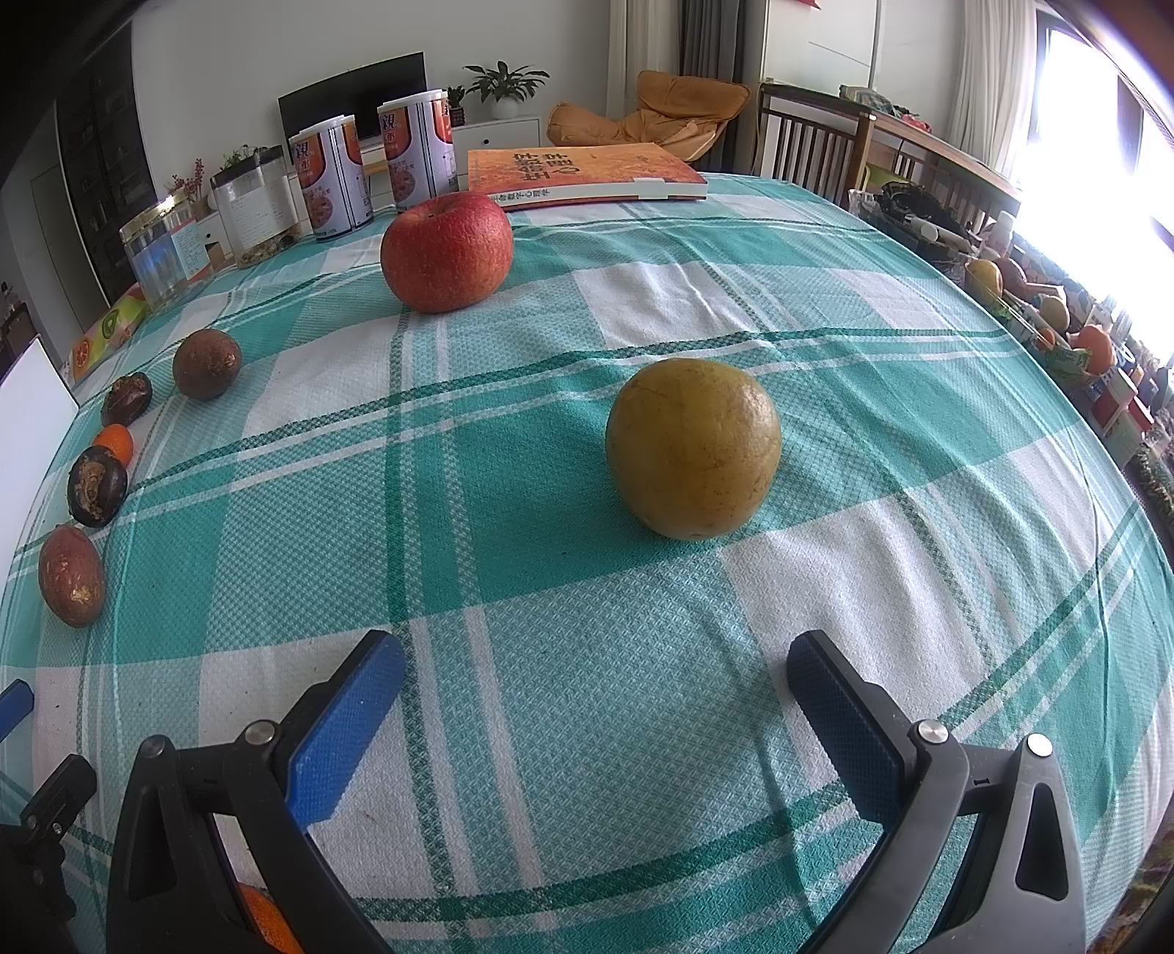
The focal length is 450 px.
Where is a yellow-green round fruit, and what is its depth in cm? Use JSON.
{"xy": [694, 448], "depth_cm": 10.2}
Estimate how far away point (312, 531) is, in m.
0.132
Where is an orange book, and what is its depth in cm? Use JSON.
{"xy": [579, 175], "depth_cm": 30.5}
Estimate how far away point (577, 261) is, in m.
0.234
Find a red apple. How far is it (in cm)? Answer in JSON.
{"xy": [445, 251], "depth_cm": 17.2}
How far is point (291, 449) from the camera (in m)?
0.154
